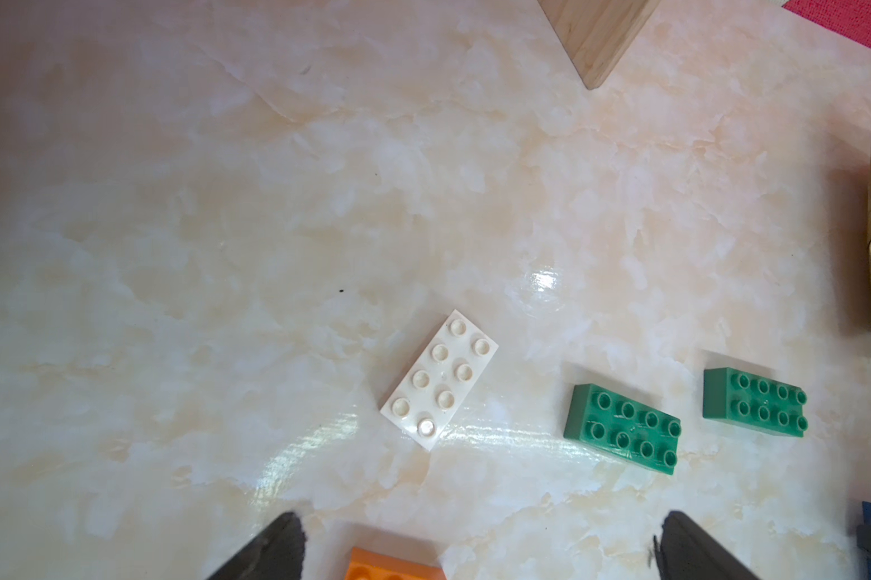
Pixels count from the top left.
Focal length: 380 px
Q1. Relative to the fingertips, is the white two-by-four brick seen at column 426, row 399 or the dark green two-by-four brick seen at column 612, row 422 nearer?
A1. Looks like the white two-by-four brick.

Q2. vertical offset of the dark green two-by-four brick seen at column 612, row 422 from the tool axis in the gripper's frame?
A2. You'd move 6.1 cm down.

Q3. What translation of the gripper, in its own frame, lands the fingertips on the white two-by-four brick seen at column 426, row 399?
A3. Go 3.0 cm left, 3.4 cm down and 9.2 cm forward.

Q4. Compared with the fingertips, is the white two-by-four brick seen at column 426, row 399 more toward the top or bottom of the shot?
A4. The white two-by-four brick seen at column 426, row 399 is closer to the top edge than the fingertips.

